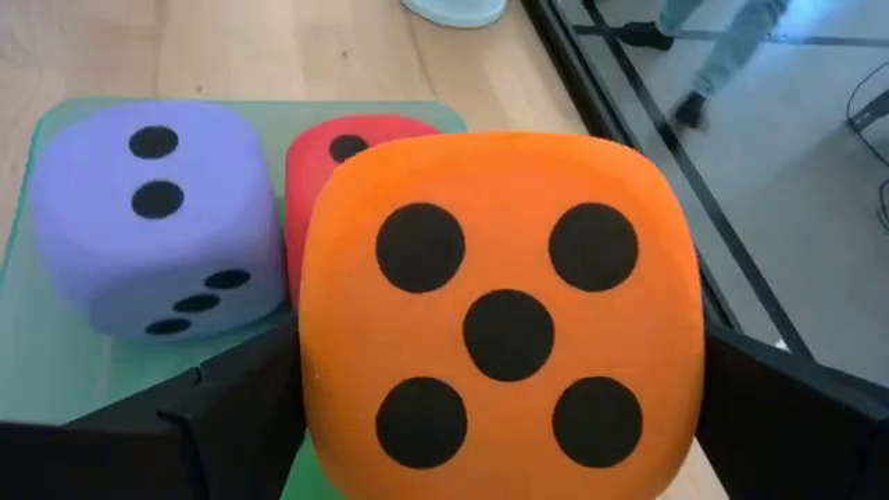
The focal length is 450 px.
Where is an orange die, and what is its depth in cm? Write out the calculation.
Pixel: (502, 313)
Edges: (300, 316), (700, 316)
Apparent size = 700 − 300 = 400 px
Actual size ≈ 7.6 cm
Distance from the camera = focal length × actual size / apparent size = 450 × 7.6 / 400 = 8.6 cm
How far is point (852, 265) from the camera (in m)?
1.522
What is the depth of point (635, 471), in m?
0.083
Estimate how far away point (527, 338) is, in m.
0.083
